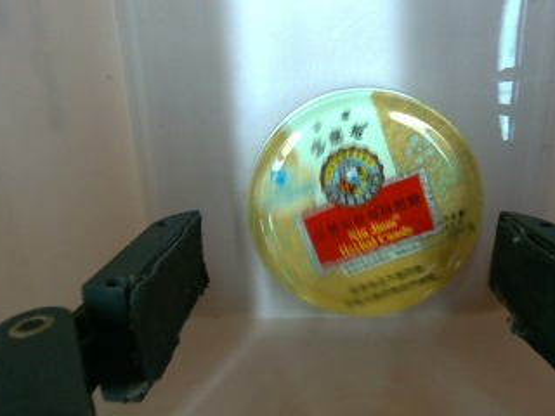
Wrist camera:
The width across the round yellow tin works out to 7 cm.
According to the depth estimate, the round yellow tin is 11 cm from the camera.
